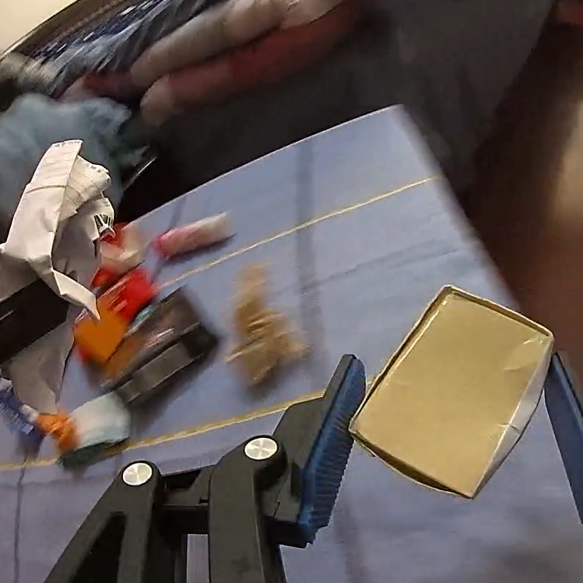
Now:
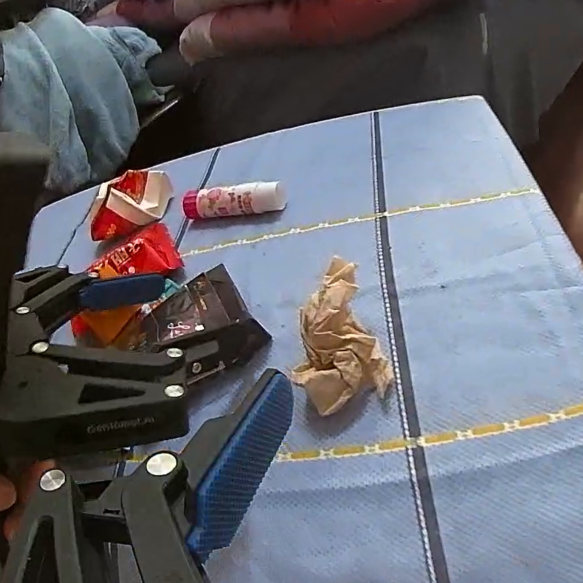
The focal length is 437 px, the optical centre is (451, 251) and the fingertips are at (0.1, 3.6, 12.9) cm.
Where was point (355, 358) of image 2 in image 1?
[264, 338]
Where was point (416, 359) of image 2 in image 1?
[329, 331]
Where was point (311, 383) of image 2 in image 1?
[239, 362]
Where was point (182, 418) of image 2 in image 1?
[159, 407]
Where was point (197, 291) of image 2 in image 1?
[162, 312]
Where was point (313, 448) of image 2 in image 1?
[247, 412]
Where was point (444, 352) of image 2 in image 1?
[350, 322]
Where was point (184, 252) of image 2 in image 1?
[160, 285]
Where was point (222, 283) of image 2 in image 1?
[181, 302]
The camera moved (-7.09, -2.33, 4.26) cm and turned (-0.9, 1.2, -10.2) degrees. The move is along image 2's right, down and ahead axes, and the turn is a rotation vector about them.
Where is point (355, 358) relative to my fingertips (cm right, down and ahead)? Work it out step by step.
In image 1: (264, 338)
Lens distortion: too large to triangulate
Estimated depth ~ 18.9 cm
Right of the camera ~ -4.3 cm
Down from the camera ~ 4.8 cm
Offset = (right, down, depth) - fingertips = (-4.3, 4.8, 18.9) - (0.1, 3.6, 12.9) = (-4.4, 1.2, 6.0) cm
Would the fingertips close on that exact spot? no
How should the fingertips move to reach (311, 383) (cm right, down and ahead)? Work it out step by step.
In image 1: (239, 362)
Lens distortion: too large to triangulate
Estimated depth ~ 17.8 cm
Right of the camera ~ -6.1 cm
Down from the camera ~ 5.8 cm
Offset = (right, down, depth) - fingertips = (-6.1, 5.8, 17.8) - (0.1, 3.6, 12.9) = (-6.2, 2.2, 4.9) cm
Would the fingertips close on that exact spot? no
